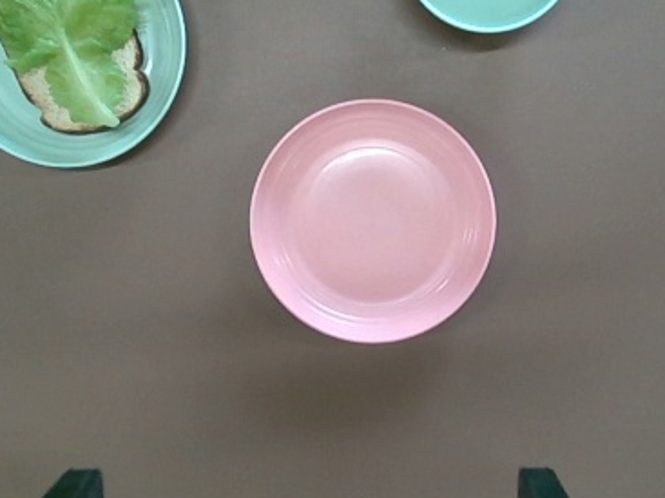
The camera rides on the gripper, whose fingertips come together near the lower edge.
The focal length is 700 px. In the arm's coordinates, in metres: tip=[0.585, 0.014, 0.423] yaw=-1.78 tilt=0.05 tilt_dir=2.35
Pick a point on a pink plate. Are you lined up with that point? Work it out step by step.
Pink plate: pixel (374, 221)
Spot straight below the gripper: (358, 229)
Gap right in the image ≈ 0.013 m
Gap up in the image ≈ 0.006 m
Image right, in the arm's axes = (cos(yaw), sin(yaw)) = (cos(-1.78), sin(-1.78)) = (-0.208, -0.978)
Image up, in the arm's axes = (-sin(yaw), cos(yaw)) = (0.978, -0.208)
Move = gap right · image right + gap up · image up = 0.013 · (-0.208, -0.978) + 0.006 · (0.978, -0.208) = (0.003, -0.014) m
New position = tip + move = (0.585, 0.014) + (0.003, -0.014) = (0.588, 0.000) m
Length of the move = √(0.003² + (-0.014)²) = 0.014 m
Lined up (within 0.02 m)? 0.014 < 0.02, so yes
